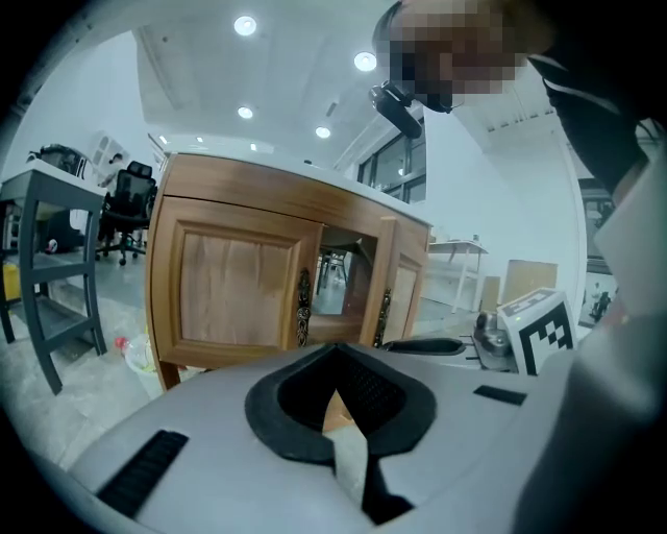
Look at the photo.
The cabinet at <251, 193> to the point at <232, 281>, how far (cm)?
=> Roughly 14.2 centimeters.
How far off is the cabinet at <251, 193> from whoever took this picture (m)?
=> I'd estimate 0.219 meters.
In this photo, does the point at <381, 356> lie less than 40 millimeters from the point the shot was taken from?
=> No.
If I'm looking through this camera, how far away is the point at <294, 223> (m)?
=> The depth is 0.249 meters.
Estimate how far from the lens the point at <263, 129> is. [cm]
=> The camera is 413.5 centimeters from the point at <263, 129>.
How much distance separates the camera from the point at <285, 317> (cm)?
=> 25.5 centimeters, roughly.
